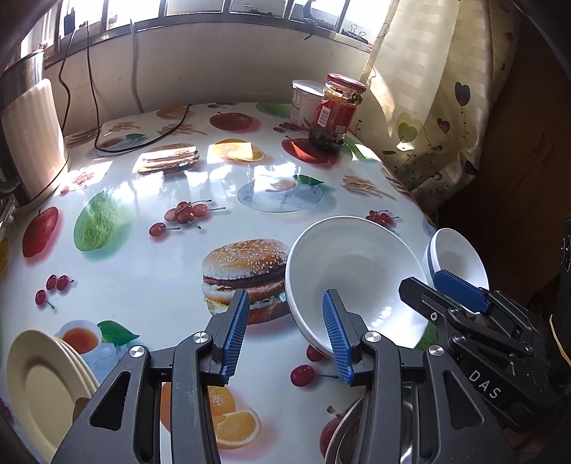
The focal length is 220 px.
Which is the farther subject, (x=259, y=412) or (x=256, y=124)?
(x=256, y=124)

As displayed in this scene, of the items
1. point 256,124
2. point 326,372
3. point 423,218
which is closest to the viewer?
point 326,372

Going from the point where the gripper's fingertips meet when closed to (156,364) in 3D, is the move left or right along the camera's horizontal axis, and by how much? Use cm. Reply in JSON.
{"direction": "left", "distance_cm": 4.8}

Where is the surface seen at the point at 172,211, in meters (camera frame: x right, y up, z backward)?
(-0.123, 0.031, -0.217)

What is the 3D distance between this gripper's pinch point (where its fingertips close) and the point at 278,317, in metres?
0.058

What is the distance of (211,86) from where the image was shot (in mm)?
391

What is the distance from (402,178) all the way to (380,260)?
1.395 feet

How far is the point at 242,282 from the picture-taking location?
0.191 meters

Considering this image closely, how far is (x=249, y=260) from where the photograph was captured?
205mm

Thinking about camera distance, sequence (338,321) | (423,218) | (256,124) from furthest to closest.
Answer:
(256,124), (423,218), (338,321)

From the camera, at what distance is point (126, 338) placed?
134mm

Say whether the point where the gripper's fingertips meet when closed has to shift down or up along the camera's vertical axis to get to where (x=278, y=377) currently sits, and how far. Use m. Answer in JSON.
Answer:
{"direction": "down", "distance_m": 0.074}

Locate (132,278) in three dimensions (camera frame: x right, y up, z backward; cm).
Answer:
(-14.0, -3.6, -16.5)

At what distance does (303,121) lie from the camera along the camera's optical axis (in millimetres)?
378

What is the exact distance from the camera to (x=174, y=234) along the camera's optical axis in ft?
0.664

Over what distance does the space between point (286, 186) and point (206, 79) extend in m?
0.355

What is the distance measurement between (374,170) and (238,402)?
0.390 meters

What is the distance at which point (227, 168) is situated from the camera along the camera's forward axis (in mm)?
276

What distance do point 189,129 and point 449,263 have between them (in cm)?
44.6

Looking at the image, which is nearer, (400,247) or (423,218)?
(400,247)

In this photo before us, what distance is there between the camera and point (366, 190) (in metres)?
0.313

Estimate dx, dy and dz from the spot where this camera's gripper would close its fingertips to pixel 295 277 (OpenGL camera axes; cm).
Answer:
(0.7, 1.1, -0.7)

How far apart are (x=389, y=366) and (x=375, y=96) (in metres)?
0.553

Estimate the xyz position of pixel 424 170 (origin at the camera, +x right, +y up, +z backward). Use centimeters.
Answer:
(38.1, 18.8, -48.3)

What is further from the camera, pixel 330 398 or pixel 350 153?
pixel 350 153

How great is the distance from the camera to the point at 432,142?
0.441m

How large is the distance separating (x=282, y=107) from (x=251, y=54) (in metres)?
0.157
